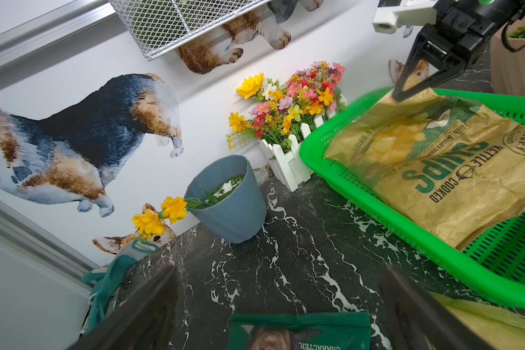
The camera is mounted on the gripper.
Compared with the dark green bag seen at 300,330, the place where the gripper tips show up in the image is higher.
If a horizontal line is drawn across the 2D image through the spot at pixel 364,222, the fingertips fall below it.
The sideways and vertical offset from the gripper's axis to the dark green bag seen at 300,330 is 0.023 m right and 0.212 m down.
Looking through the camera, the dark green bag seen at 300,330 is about 0.263 m away.
